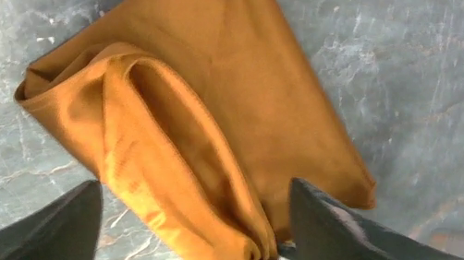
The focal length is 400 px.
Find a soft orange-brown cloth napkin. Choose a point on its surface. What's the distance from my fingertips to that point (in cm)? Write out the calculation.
Where the fingertips would meet: pixel (193, 187), depth ~ 14.9 cm
Soft orange-brown cloth napkin: pixel (177, 95), depth ~ 23.9 cm
Forward = object depth - fingertip depth = 23.9 - 14.9 = 9.0 cm
Right of the fingertips ~ -1.1 cm
Down from the fingertips ~ -4.4 cm
Distance = sqrt(forward**2 + right**2 + down**2) = sqrt(9.0**2 + (-1.1)**2 + (-4.4)**2) = 10.1 cm
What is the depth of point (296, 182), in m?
0.143
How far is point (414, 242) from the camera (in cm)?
8.7
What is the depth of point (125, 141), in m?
0.241
